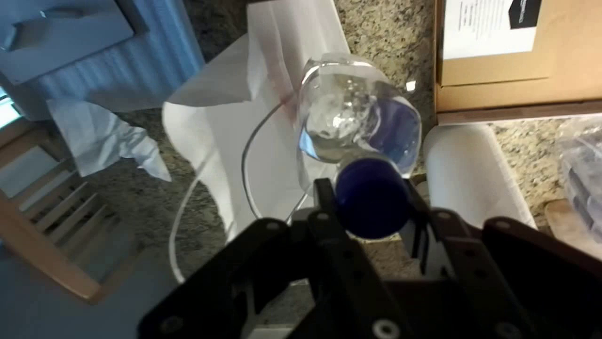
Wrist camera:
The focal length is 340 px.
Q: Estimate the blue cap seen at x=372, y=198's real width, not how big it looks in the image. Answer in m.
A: 0.029 m or so.
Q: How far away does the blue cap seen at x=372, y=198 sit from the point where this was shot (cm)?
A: Approximately 13.9 cm.
